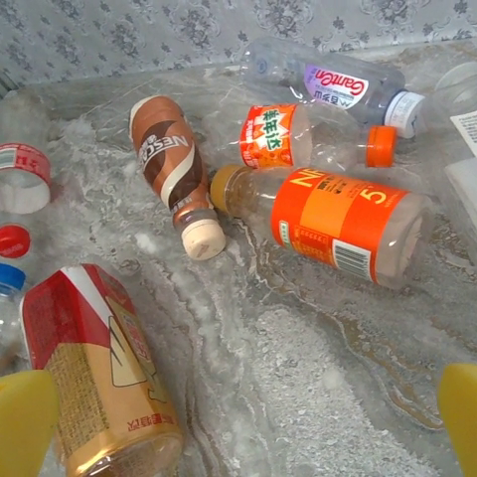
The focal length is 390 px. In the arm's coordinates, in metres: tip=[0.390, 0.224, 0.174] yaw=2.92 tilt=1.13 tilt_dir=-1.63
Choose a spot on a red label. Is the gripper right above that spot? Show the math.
Red label: at (332, 218)
Going straight down, the gripper lands at: (342, 467)
Gap right in the picture ≈ 0.023 m, ignoring height (the point only appears left of the landing spot because of the viewpoint)
Gap up in the picture ≈ 0.119 m
Picture right, in the arm's axes = (cos(yaw), sin(yaw)) = (cos(2.92), sin(2.92)) = (-0.976, 0.220)
Picture up, in the arm's axes = (-sin(yaw), cos(yaw)) = (-0.220, -0.976)
Move = gap right × picture right + gap up × picture up = 0.023 × (-0.976, 0.220) + 0.119 × (-0.220, -0.976) = (-0.049, -0.111) m
Goal = tip + move = (0.390, 0.224) + (-0.049, -0.111) = (0.341, 0.113) m
Distance to move = √((-0.049)² + (-0.111)²) = 0.121 m
Lined up (within 0.02 m)? 0.121 ≥ 0.02, so no
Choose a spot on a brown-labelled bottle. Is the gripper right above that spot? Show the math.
Brown-labelled bottle: at (161, 136)
Going straight down, the gripper lands at: (342, 467)
Gap right in the picture ≈ -0.102 m
Gap up in the picture ≈ 0.244 m
Picture right, in the arm's axes = (cos(yaw), sin(yaw)) = (cos(2.92), sin(2.92)) = (-0.976, 0.220)
Picture up, in the arm's axes = (-sin(yaw), cos(yaw)) = (-0.220, -0.976)
Move = gap right × picture right + gap up × picture up = -0.102 × (-0.976, 0.220) + 0.244 × (-0.220, -0.976) = (0.046, -0.261) m
Goal = tip + move = (0.390, 0.224) + (0.046, -0.261) = (0.436, -0.037) m
Distance to move = √(0.046² + (-0.261)²) = 0.265 m
Lined up (within 0.02 m)? 0.265 ≥ 0.02, so no
